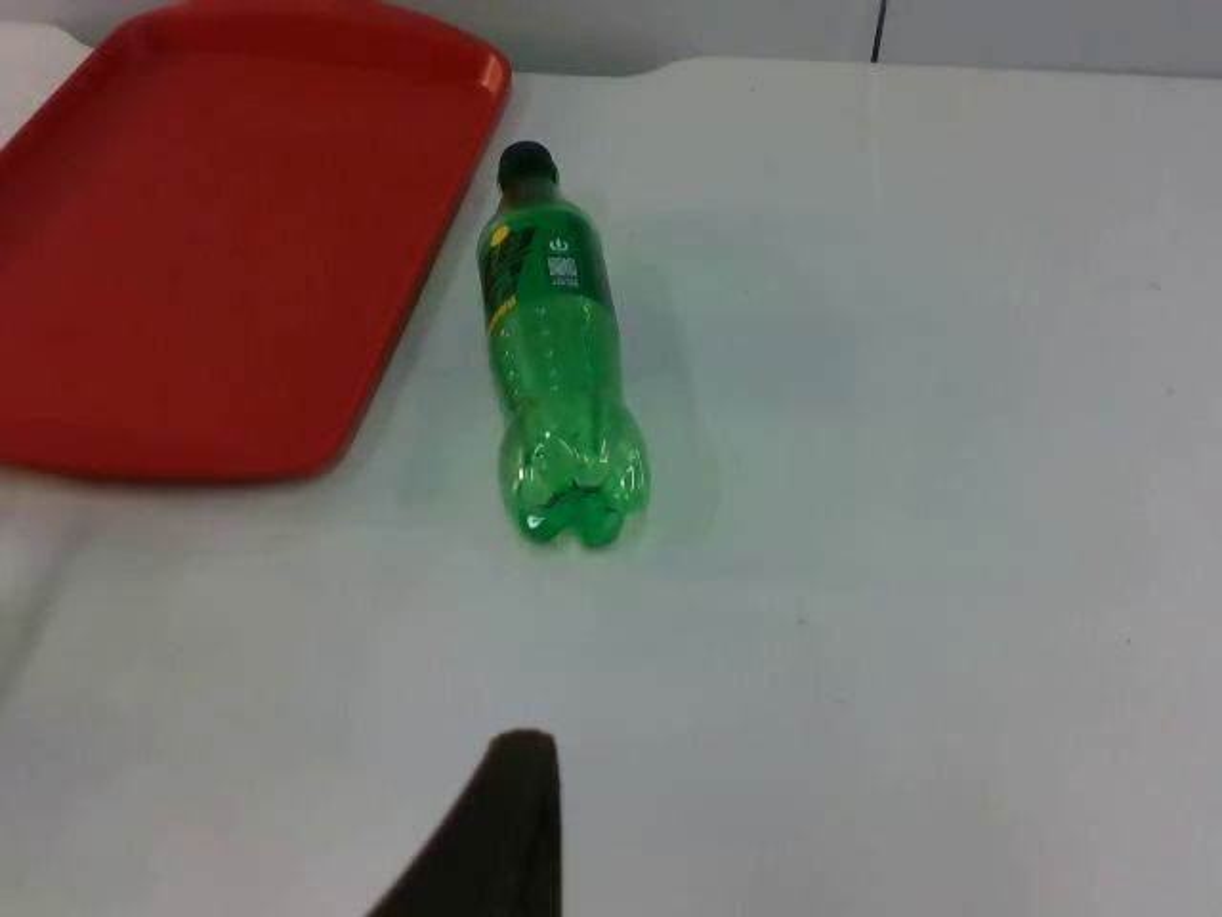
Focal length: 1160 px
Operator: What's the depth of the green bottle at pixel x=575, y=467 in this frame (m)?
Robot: 0.458m
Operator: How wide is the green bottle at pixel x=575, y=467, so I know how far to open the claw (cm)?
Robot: 5.6cm
